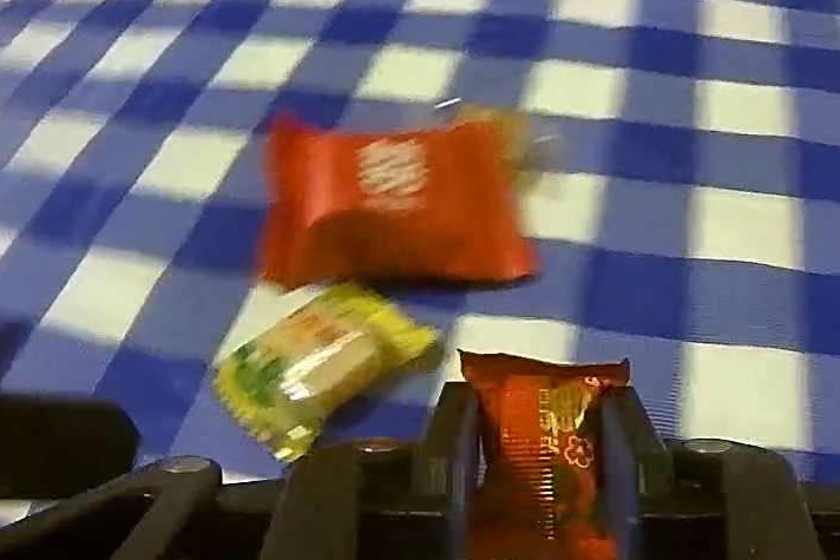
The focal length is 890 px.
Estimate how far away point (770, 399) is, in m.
0.193
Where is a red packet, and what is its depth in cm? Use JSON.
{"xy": [406, 202], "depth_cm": 21.0}
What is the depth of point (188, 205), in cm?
24.2
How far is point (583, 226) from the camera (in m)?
0.237
